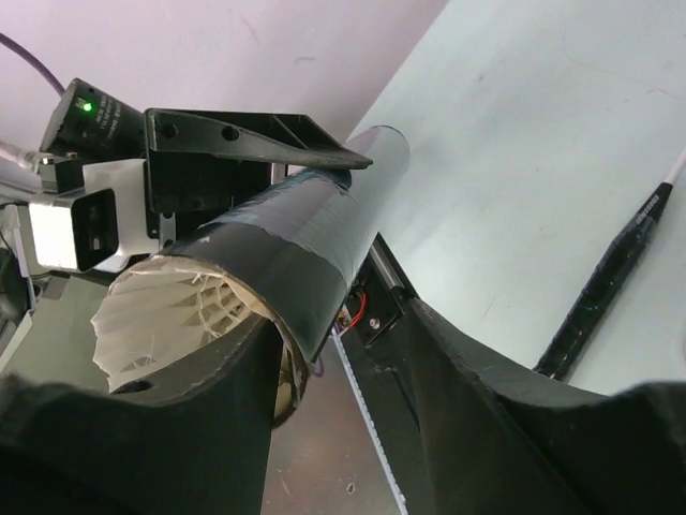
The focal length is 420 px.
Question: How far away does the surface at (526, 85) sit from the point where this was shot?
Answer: Approximately 19 inches

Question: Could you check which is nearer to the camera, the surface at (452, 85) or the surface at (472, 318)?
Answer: The surface at (472, 318)

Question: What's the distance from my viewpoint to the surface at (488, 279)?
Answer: Approximately 18 inches

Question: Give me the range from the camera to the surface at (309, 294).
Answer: Approximately 5 inches

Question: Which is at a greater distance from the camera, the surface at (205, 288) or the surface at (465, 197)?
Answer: The surface at (465, 197)

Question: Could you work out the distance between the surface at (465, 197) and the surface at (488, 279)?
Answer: Approximately 4 inches

